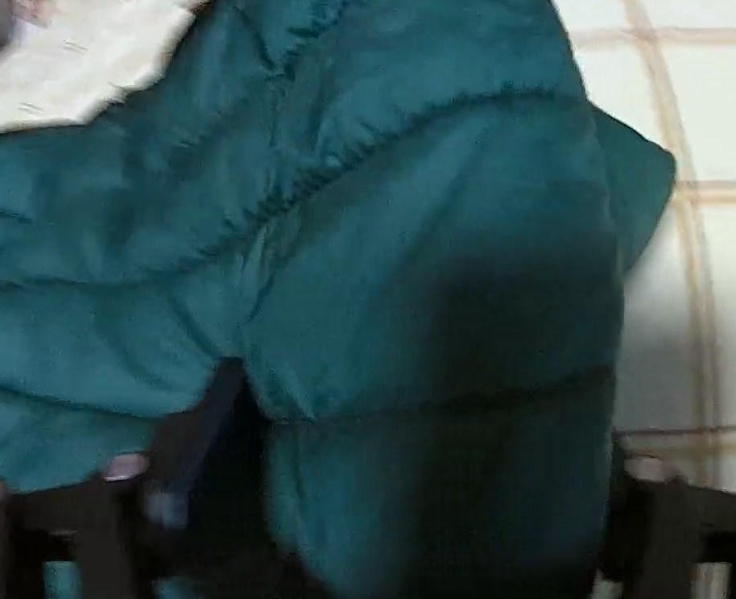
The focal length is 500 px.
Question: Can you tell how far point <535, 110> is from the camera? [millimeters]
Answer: 96 millimeters

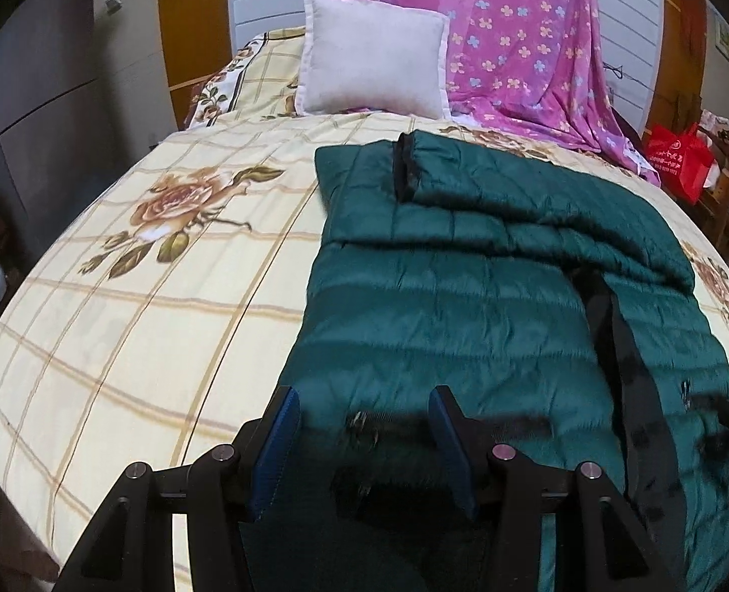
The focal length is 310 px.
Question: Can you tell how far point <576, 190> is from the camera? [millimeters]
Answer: 240 millimeters

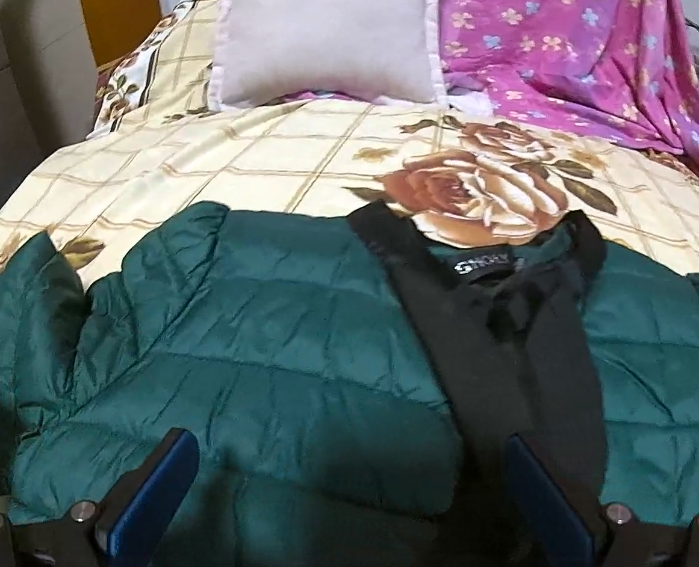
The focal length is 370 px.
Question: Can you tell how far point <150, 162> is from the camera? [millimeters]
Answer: 422 millimeters

